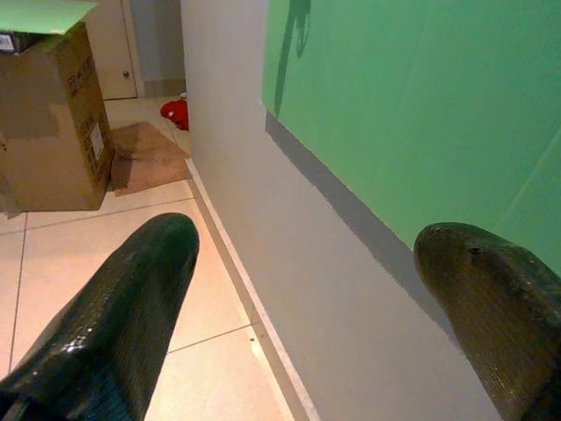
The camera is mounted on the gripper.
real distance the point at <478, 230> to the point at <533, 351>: 0.030 m
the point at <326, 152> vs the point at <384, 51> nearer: the point at <384, 51>
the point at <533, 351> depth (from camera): 0.062 m
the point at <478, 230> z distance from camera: 0.085 m
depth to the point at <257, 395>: 0.761 m
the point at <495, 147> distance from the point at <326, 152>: 0.196 m
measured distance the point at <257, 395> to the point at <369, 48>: 0.717 m
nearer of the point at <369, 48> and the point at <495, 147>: the point at <495, 147>
